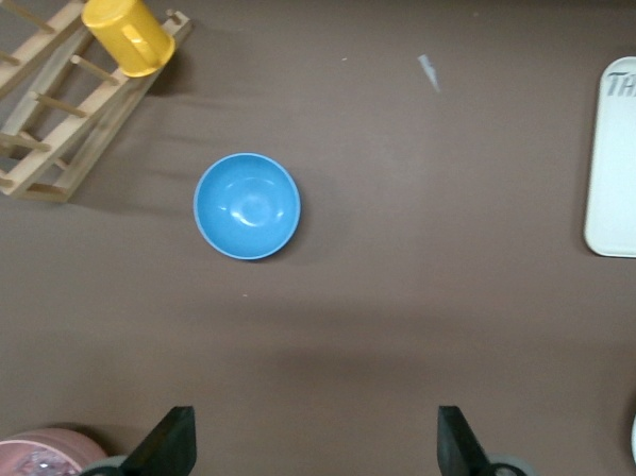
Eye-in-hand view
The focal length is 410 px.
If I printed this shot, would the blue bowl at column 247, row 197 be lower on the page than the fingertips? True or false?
False
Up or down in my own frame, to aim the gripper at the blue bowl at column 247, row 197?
Up
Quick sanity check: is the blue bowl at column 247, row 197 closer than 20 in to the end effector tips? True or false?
True
